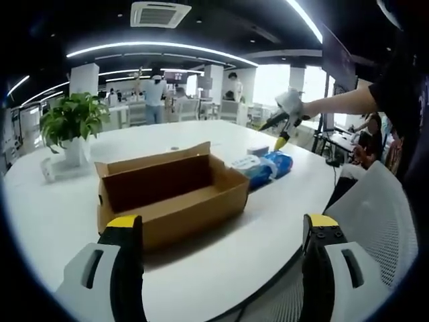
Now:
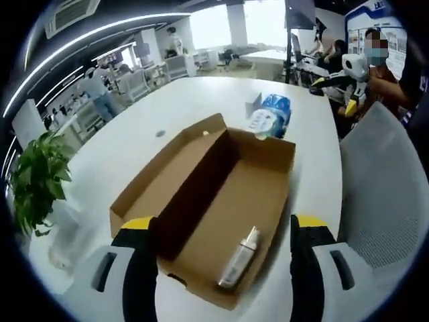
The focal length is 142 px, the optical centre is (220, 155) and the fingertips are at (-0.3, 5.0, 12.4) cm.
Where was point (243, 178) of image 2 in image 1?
[203, 196]
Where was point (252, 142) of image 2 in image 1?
[221, 170]
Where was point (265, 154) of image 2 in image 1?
[227, 185]
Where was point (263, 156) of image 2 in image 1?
[225, 186]
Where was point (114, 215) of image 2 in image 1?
[106, 168]
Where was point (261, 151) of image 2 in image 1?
[226, 182]
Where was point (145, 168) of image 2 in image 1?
[145, 157]
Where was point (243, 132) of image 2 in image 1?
[218, 160]
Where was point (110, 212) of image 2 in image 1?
[104, 165]
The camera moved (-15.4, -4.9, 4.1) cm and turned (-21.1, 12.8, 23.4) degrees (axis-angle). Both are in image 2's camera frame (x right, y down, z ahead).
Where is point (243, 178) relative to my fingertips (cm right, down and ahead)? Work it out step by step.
Match in image 1: (203, 196)
Lens distortion: small
Corrected for the turn = (203, 196) rotated by (21.1, -12.8, -23.4) degrees = (179, 154)
Parallax in x = 179 - 243 = -64 px
Pixels from centre = 179 - 220 = -41 px
Depth = (focal length · move right - pixels from centre · move ahead) / parallax = (142 · (-15.4) - (-41) · 4.1) / (-64) = (-2186.8 - (-168.1)) / (-64) = -2018.7 / (-64) = 31.5 cm
Right of the camera = (x - centre x) · depth / focal length = (243 - 220) · 31.5 / 142 = 5.1 cm
Down from the camera = (y - centre y) · depth / focal length = (178 - 155) · 31.5 / 142 = 5.1 cm
Offset = (right, down, depth) - fingertips = (5.1, 5.1, 31.5) - (-0.3, 5.0, 12.4) = (5.4, 0.1, 19.1) cm
Between the fingers? no
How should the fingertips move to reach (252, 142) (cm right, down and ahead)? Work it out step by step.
Match in image 1: (221, 170)
Lens distortion: small
Corrected for the turn = (221, 170) rotated by (21.1, -12.8, -23.4) degrees = (184, 123)
Parallax in x = 184 - 252 = -68 px
Pixels from centre = 184 - 220 = -36 px
Depth = (focal length · move right - pixels from centre · move ahead) / parallax = (142 · (-15.4) - (-36) · 4.1) / (-68) = (-2186.8 - (-147.6)) / (-68) = -2039.2 / (-68) = 30.0 cm
Right of the camera = (x - centre x) · depth / focal length = (252 - 220) · 30.0 / 142 = 6.8 cm
Down from the camera = (y - centre y) · depth / focal length = (142 - 155) · 30.0 / 142 = -2.7 cm
Offset = (right, down, depth) - fingertips = (6.8, -2.7, 30.0) - (-0.3, 5.0, 12.4) = (7.1, -7.7, 17.6) cm
Between the fingers? no
